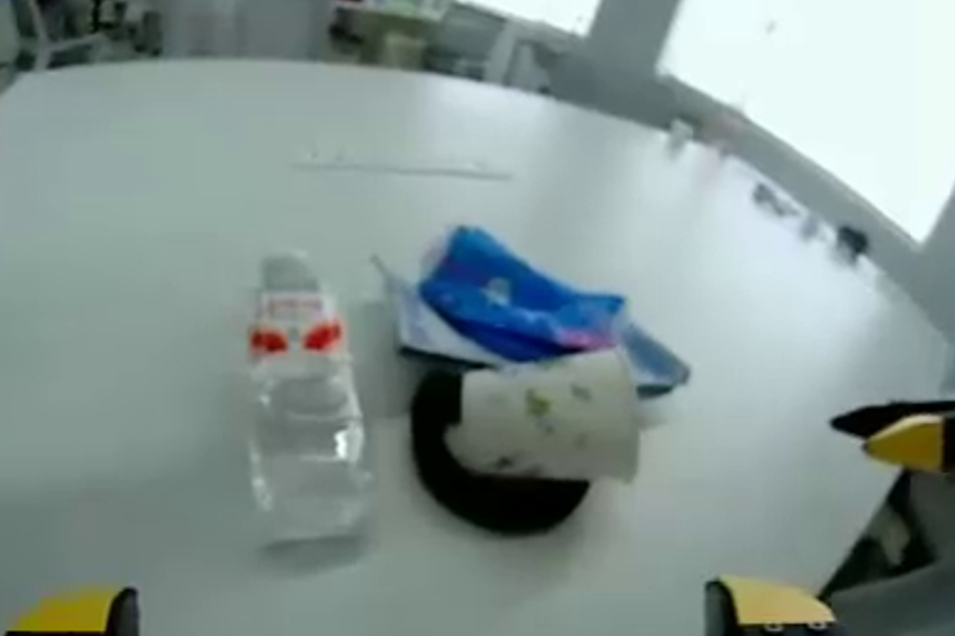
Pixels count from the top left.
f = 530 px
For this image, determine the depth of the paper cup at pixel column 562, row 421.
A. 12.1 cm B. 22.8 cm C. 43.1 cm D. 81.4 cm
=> B
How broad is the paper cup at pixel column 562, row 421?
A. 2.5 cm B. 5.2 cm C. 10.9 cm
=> B
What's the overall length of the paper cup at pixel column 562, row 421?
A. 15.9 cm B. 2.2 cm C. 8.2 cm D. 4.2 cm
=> C
